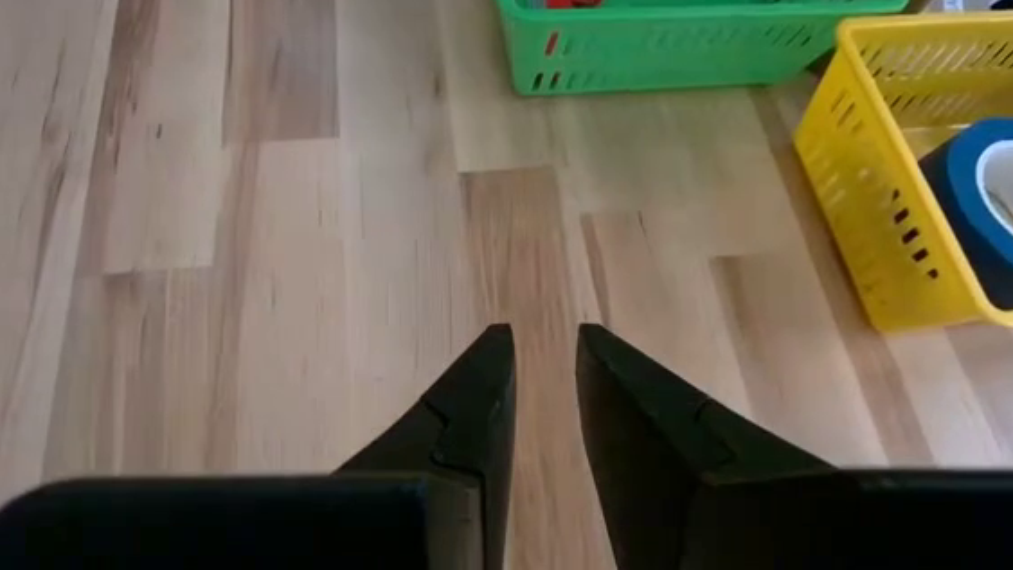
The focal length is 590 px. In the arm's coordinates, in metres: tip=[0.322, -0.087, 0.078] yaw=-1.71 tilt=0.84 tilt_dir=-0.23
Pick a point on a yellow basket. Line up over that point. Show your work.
Yellow basket: pixel (931, 72)
Going straight down, the gripper lands at: (505, 431)
Gap right in the picture ≈ 0.165 m
Gap up in the picture ≈ 0.133 m
Picture right, in the arm's axes = (cos(yaw), sin(yaw)) = (cos(-1.71), sin(-1.71)) = (-0.139, -0.990)
Picture up, in the arm's axes = (-sin(yaw), cos(yaw)) = (0.990, -0.139)
Move = gap right × picture right + gap up × picture up = 0.165 × (-0.139, -0.990) + 0.133 × (0.990, -0.139) = (0.109, -0.182) m
Target = tip + move = (0.322, -0.087) + (0.109, -0.182) = (0.431, -0.269) m
Length of the move = √(0.109² + (-0.182)²) = 0.212 m
Already lined up (within 0.02 m)? 0.212 ≥ 0.02, so no
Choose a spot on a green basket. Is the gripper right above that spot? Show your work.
Green basket: pixel (767, 13)
Going straight down, the gripper lands at: (505, 431)
Gap right in the picture ≈ 0.084 m
Gap up in the picture ≈ 0.130 m
Picture right, in the arm's axes = (cos(yaw), sin(yaw)) = (cos(-1.71), sin(-1.71)) = (-0.139, -0.990)
Picture up, in the arm's axes = (-sin(yaw), cos(yaw)) = (0.990, -0.139)
Move = gap right × picture right + gap up × picture up = 0.084 × (-0.139, -0.990) + 0.130 × (0.990, -0.139) = (0.117, -0.101) m
Target = tip + move = (0.322, -0.087) + (0.117, -0.101) = (0.439, -0.188) m
Length of the move = √(0.117² + (-0.101)²) = 0.155 m
Lined up (within 0.02 m)? 0.155 ≥ 0.02, so no
